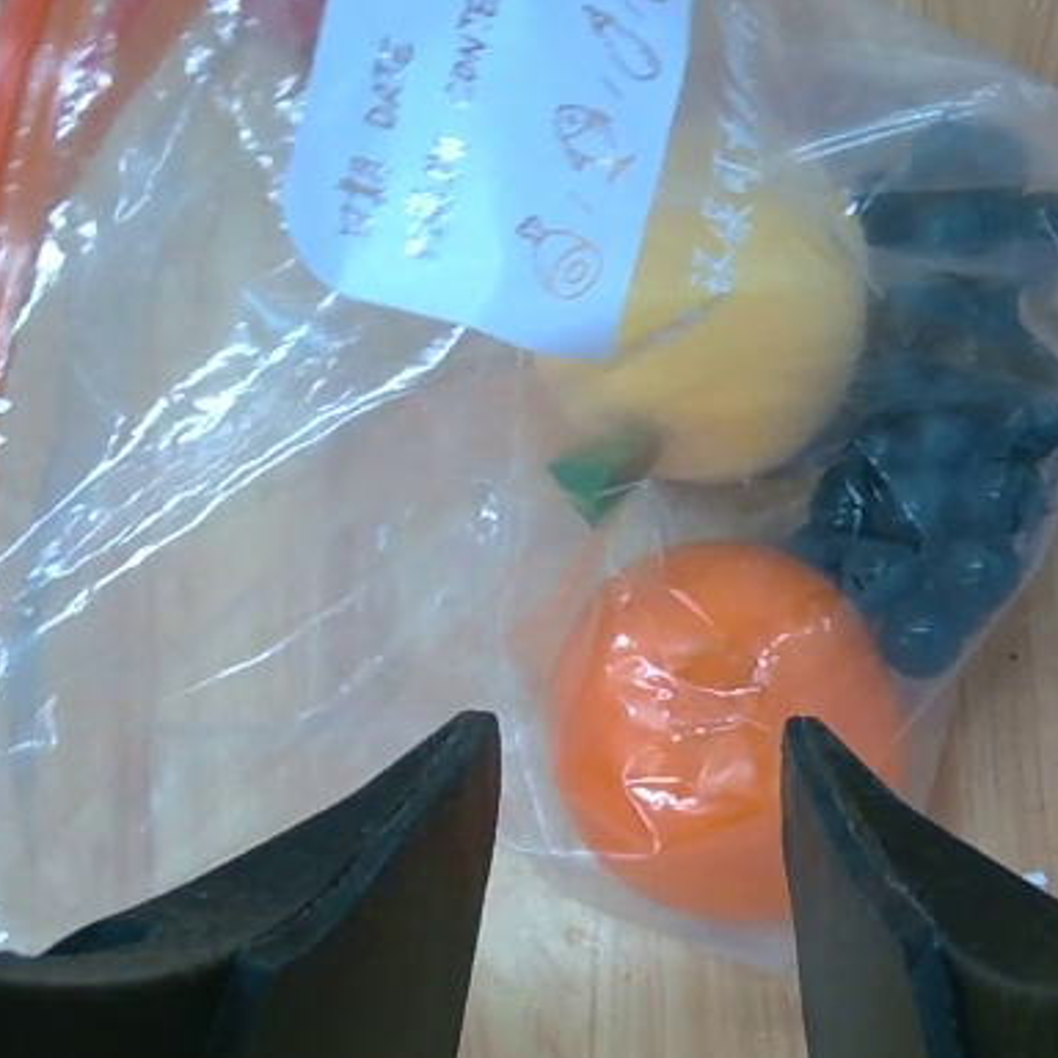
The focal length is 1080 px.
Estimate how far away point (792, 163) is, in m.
0.175
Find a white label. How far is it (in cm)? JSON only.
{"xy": [491, 95], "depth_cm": 15.4}
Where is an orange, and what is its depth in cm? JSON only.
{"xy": [706, 646], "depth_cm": 22.4}
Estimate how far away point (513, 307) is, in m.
0.153
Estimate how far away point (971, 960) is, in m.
0.067
